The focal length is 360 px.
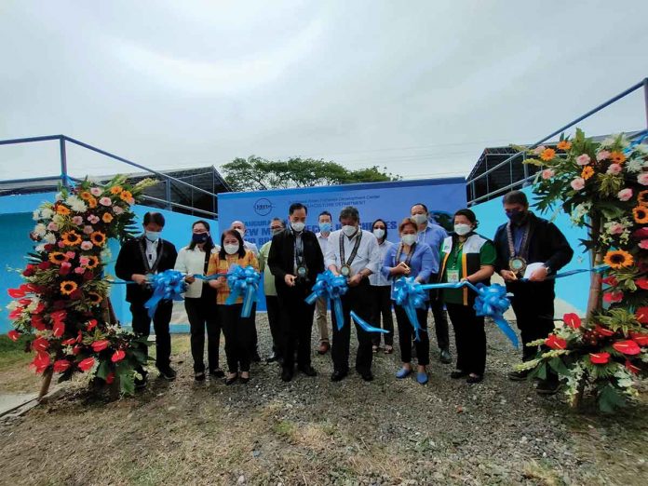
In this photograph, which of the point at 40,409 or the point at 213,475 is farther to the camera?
the point at 40,409

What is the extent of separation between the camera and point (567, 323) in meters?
2.64

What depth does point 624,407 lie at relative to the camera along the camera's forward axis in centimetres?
253

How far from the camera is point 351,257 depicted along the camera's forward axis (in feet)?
10.7

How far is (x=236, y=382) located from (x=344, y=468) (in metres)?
1.59

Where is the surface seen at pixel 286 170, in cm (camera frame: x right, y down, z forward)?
(-314, -601, 2966)

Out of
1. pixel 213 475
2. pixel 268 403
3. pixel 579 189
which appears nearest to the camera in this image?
pixel 213 475

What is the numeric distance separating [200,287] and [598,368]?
10.4ft

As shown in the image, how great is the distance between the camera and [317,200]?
19.3 feet

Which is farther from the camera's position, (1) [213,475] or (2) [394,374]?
(2) [394,374]

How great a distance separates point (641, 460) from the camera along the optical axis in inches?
79.2

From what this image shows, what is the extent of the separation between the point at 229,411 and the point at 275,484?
3.24 feet

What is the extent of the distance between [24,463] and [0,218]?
4.78 m

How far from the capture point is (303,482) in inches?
78.2

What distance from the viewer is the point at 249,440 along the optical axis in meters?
2.41

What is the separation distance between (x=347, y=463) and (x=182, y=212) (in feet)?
24.7

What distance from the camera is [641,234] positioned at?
232 centimetres

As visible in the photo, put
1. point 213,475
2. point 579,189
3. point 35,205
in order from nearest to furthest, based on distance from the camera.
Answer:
point 213,475
point 579,189
point 35,205

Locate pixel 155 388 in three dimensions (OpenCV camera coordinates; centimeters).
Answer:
(-158, 136, 333)

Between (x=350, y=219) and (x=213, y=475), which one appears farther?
(x=350, y=219)

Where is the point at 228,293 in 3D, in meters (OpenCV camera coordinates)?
(-0.88, 0.47, 3.27)

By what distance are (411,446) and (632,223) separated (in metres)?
2.08

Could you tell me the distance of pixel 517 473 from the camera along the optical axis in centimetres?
197
